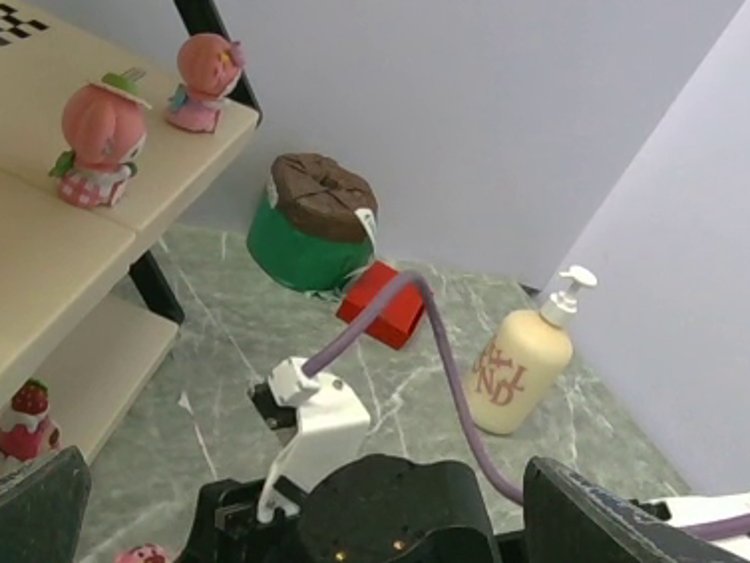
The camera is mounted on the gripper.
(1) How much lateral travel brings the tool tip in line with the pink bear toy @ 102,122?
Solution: Lining my fingers up with the pink bear toy @ 102,122 takes a sideways move of 10.1 cm to the left.
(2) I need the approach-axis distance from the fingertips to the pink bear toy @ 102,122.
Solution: Depth-wise, along the approach, the pink bear toy @ 102,122 lies in front of the fingers by 23.1 cm.
